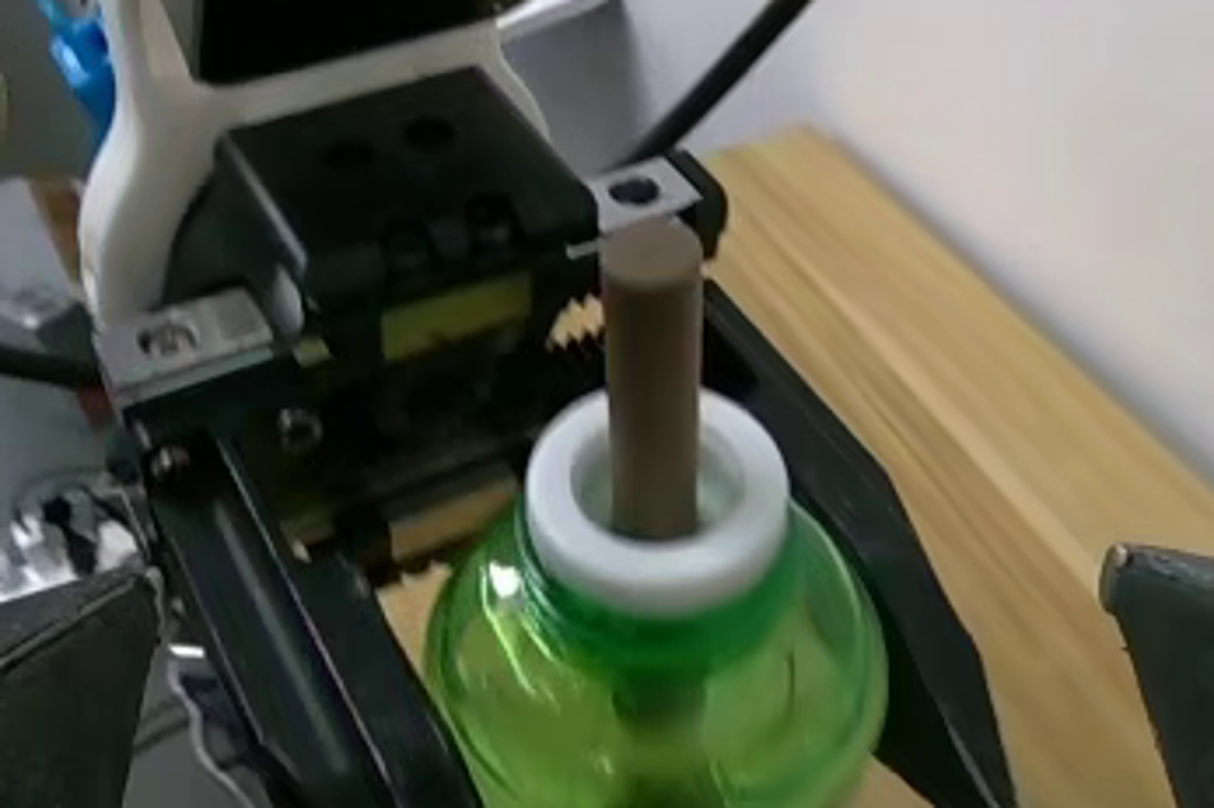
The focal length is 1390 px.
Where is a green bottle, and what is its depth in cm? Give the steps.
Pixel: (659, 708)
Edges: (467, 760), (849, 569)
Size in the image = √((849 − 467)² + (760 − 569)²) = 427 px
True size ≈ 4.0 cm
Distance from the camera = focal length × true size ÷ size in the image = 1390 × 4.0 ÷ 427 = 13.0 cm
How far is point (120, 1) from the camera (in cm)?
14.5
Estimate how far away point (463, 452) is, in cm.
17.7
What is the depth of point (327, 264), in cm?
14.4
